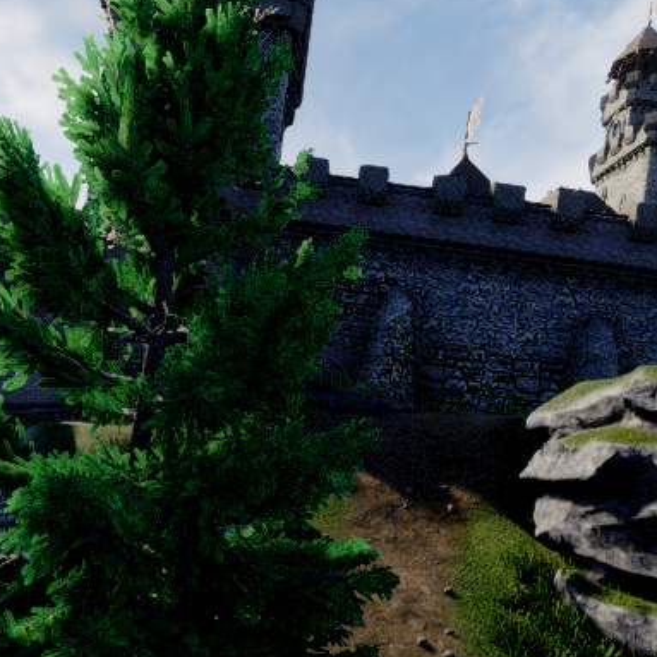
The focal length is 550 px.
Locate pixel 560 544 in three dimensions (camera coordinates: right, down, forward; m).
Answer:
(5.30, 5.05, 12.70)

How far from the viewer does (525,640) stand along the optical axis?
1114 centimetres

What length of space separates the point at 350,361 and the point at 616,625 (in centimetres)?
1849

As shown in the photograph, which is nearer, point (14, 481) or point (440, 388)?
point (14, 481)

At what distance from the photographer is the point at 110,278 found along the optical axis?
4.54 meters

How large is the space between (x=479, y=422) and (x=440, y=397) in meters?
9.05

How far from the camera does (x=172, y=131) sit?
172 inches

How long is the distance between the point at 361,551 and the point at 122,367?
20.1 metres

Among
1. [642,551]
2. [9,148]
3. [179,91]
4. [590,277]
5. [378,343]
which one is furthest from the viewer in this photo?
[590,277]

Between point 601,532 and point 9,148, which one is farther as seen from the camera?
point 601,532

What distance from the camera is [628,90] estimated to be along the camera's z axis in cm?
7510

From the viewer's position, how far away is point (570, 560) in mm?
12196

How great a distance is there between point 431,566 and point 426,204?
2026 cm

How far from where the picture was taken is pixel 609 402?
1309cm

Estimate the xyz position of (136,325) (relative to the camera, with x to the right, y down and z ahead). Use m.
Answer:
(-1.66, -0.02, 4.62)

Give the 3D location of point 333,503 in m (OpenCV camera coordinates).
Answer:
(0.12, 5.05, 15.27)

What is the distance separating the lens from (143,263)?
231 inches

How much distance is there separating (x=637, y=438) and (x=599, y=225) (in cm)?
2118

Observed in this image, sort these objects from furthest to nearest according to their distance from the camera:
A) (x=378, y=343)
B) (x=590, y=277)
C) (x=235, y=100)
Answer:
(x=590, y=277), (x=378, y=343), (x=235, y=100)

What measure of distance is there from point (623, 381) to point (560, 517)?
3.44 meters

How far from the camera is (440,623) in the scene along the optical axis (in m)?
11.0

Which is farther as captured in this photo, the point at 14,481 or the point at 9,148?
the point at 14,481

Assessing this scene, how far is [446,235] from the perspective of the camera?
1156 inches
